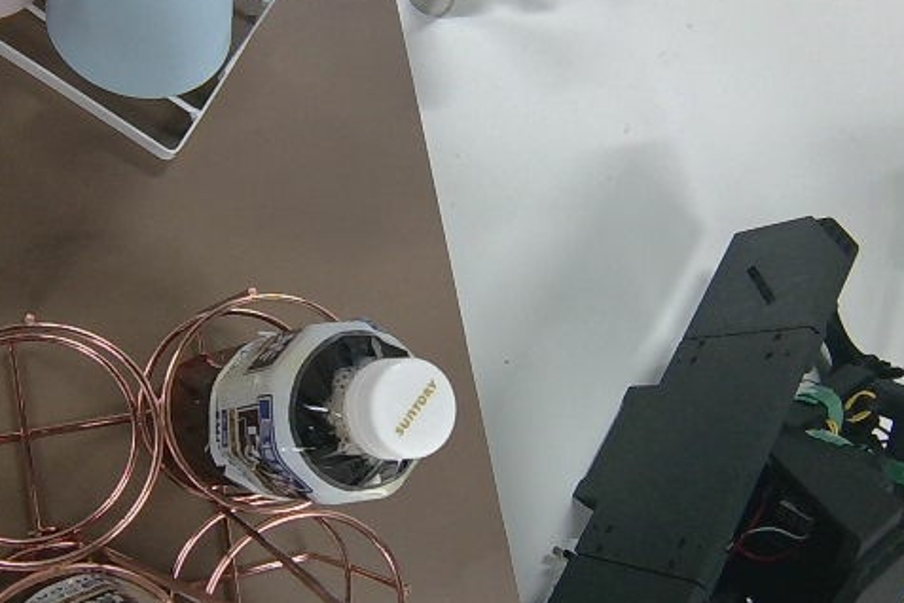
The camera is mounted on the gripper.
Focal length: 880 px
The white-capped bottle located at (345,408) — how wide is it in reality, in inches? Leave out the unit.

2.4

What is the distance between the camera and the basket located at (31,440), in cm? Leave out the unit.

41.6

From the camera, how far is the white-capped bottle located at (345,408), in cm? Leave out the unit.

27.3

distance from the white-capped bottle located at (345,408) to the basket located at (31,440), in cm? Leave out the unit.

21.3

